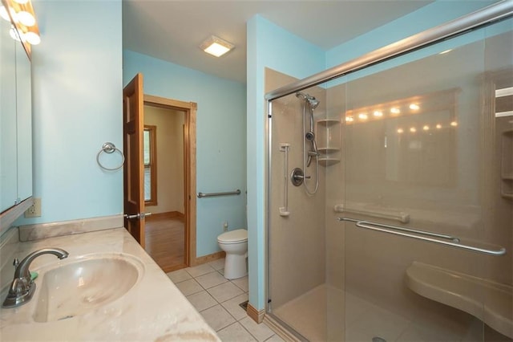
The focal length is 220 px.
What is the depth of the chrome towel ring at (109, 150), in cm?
155.4
